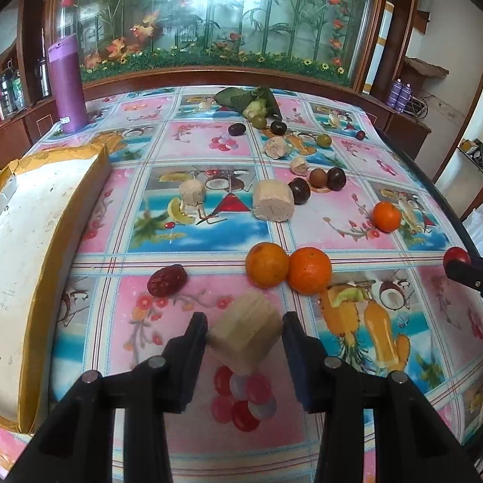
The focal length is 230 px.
Which fits the blank to make this false, farther from or closer to: 'the pale tan block near column 244, row 336 is ___ the camera than the red date'? -> farther from
In 'the pale tan block near column 244, row 336 is ___ the camera than the red date', which phrase, closer to or farther from, would make the sentence wrong? -> farther from
If the red date is dragged toward the pale tan block near column 244, row 336, which side of the red date trails, left or right? -> left
For someone opposite the camera, to bring the pale tan block near column 244, row 336 closer to the red date, should I say move it to your left or right? -> right
